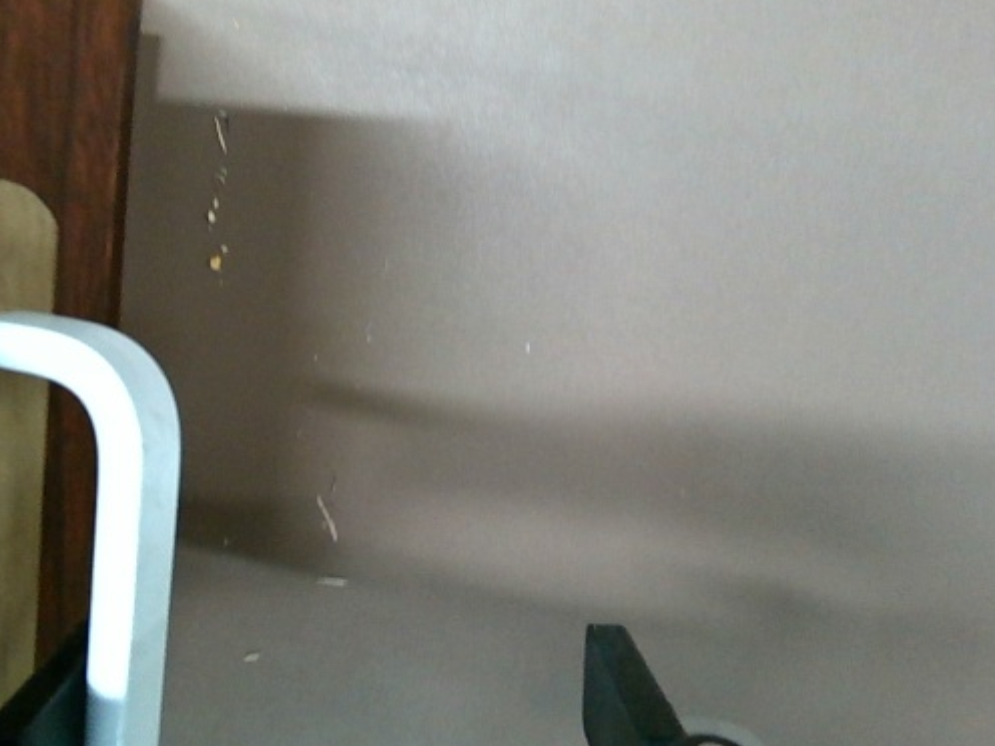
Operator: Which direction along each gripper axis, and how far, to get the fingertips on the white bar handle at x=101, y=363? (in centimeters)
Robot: 3.6 to the left, 6.4 up, 4.0 back
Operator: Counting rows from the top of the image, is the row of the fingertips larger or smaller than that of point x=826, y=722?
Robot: smaller
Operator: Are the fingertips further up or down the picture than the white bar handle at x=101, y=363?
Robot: down
